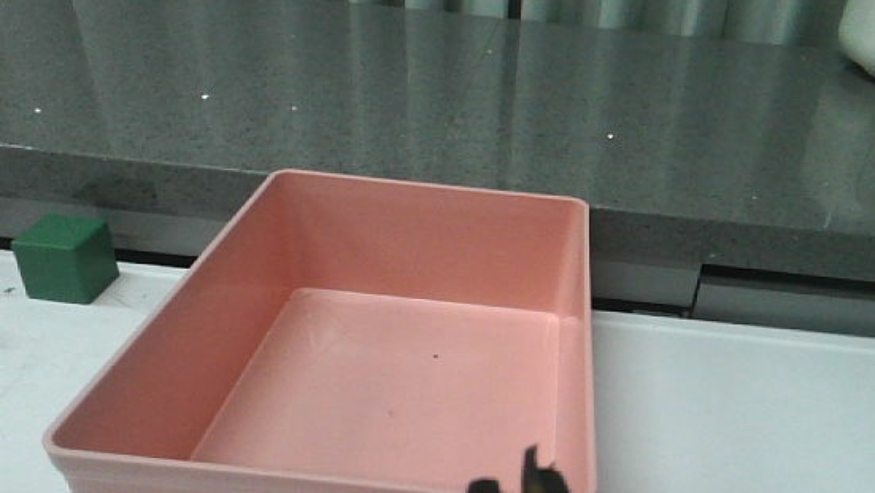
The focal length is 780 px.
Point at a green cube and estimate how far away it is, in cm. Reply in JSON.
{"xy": [65, 256], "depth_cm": 58.1}
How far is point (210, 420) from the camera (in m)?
0.492
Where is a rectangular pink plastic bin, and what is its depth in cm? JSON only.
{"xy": [366, 352], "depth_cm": 57.1}
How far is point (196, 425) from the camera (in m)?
0.473
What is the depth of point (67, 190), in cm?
62.7
